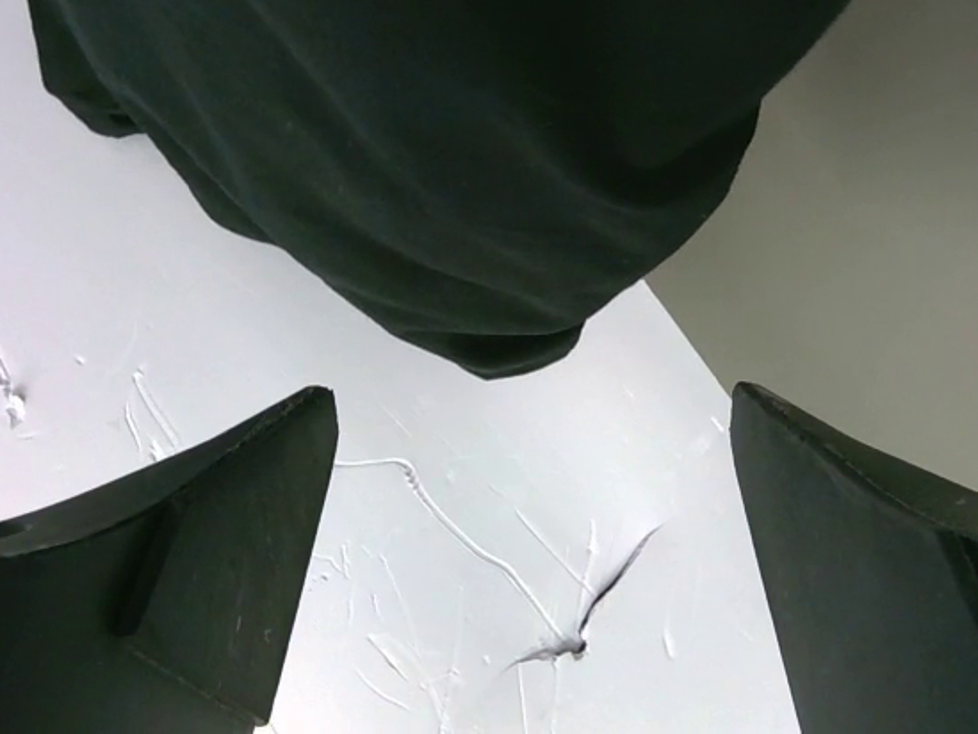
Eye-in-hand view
- how far left-right is the black t-shirt near (481,93) relative to the hand
Give it in m. Answer in a sentence.
- I'd say 0.008 metres left.
- Along the line the hand is pointing, how far ahead of the fingertips does the black t-shirt near (481,93) lie? Give it in m. Tell me briefly.
- 0.009 metres ahead.
